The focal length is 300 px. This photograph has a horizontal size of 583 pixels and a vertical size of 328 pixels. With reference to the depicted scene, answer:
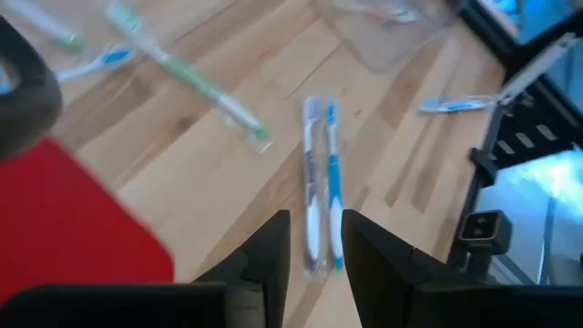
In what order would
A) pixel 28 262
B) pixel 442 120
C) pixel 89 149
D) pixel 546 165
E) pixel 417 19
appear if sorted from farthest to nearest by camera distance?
pixel 546 165 > pixel 417 19 > pixel 442 120 > pixel 89 149 > pixel 28 262

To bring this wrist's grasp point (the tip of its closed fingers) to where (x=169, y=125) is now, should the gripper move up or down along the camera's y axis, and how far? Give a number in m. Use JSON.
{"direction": "up", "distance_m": 0.057}

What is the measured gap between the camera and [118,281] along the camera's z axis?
0.692 ft

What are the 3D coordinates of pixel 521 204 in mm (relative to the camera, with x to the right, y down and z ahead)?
(1517, 251, 1942)

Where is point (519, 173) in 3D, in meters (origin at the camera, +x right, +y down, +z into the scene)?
(1.591, 0.047, 2.053)

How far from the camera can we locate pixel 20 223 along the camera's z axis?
0.20 m

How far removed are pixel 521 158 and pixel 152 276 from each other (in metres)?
0.80

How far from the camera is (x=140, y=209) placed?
0.770 ft

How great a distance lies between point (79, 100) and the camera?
240mm

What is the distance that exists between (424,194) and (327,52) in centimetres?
22.3

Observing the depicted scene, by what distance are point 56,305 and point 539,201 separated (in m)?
2.68

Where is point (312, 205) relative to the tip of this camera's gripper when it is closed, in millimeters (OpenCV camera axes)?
(9, 19, 184)

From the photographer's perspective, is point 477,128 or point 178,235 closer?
point 178,235

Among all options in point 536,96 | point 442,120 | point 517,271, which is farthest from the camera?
point 517,271

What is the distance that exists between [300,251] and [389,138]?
195mm

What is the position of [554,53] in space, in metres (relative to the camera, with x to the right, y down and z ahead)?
(0.460, -0.200, 0.515)

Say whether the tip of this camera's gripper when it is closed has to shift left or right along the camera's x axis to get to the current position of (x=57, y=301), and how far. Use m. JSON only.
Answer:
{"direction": "left", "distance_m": 0.037}

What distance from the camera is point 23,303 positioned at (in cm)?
3.4

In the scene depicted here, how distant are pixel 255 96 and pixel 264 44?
0.244ft

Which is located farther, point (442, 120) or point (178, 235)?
point (442, 120)

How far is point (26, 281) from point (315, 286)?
0.22 metres

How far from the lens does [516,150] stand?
68.0 cm

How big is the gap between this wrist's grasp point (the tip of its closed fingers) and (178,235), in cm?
17.1

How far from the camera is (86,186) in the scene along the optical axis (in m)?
0.22

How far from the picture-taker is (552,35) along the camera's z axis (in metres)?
0.52

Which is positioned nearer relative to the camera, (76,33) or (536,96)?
(76,33)

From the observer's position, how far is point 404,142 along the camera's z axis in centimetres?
39.3
